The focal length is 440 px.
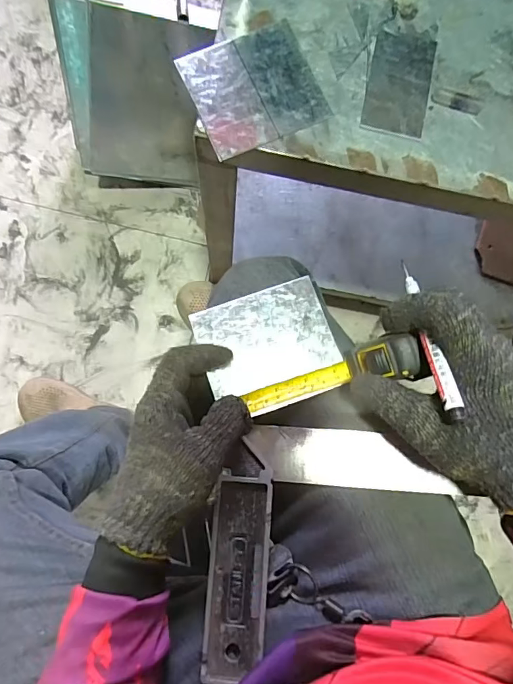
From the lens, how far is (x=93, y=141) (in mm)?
776

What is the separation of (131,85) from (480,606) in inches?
32.54

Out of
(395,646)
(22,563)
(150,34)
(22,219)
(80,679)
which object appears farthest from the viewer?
(22,219)

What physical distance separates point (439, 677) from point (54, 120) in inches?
41.41

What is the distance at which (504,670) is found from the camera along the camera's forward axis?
0.31 m

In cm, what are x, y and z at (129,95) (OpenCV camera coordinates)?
(-21.2, -41.2, 73.1)

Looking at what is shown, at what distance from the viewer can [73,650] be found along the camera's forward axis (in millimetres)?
269

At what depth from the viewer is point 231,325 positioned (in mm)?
369

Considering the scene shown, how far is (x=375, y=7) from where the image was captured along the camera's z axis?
396 millimetres

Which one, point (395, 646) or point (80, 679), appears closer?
point (80, 679)

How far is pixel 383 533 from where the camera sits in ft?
1.11

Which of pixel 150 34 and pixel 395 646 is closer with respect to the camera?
pixel 395 646

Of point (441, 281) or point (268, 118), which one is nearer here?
point (268, 118)

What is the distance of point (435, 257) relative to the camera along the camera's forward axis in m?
0.80

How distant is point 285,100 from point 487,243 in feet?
1.88

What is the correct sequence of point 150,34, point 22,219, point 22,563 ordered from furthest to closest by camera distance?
1. point 22,219
2. point 150,34
3. point 22,563

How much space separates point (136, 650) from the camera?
28.0cm

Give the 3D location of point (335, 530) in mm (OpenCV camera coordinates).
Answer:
(63, 149, 345)

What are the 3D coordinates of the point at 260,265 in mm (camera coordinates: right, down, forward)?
(3, -70, 400)

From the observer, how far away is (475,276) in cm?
79.8

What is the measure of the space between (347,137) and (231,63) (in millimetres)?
119

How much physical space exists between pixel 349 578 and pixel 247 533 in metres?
0.09

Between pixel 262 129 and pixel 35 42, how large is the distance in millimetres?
828
